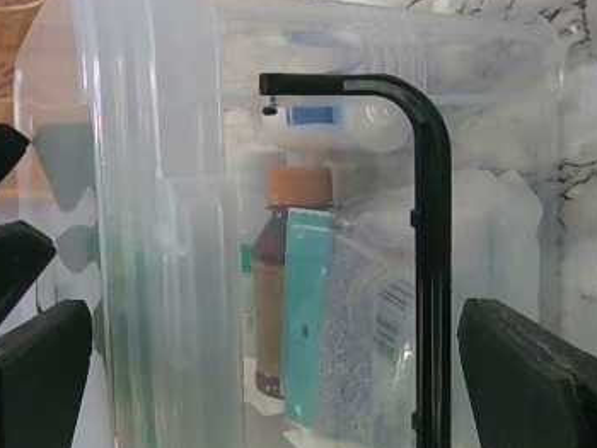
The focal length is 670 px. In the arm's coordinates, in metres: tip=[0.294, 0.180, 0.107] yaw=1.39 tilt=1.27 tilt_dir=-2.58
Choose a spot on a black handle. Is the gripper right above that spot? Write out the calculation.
Black handle: pixel (432, 217)
Where the gripper would land: (277, 310)
Error right in the image ≈ 0.016 m
Error up in the image ≈ 0.020 m
Image right, in the arm's axes = (cos(yaw), sin(yaw)) = (cos(1.39), sin(1.39)) = (0.180, 0.984)
Image up, in the arm's axes = (-sin(yaw), cos(yaw)) = (-0.984, 0.180)
Move = error right · image right + error up · image up = 0.016 · (0.180, 0.984) + 0.020 · (-0.984, 0.180) = (-0.017, 0.019) m
New position = tip + move = (0.294, 0.180) + (-0.017, 0.019) = (0.277, 0.199) m
Length of the move = √((-0.017)² + 0.019²) = 0.025 m
Lined up (within 0.02 m)? 0.025 ≥ 0.02, so no
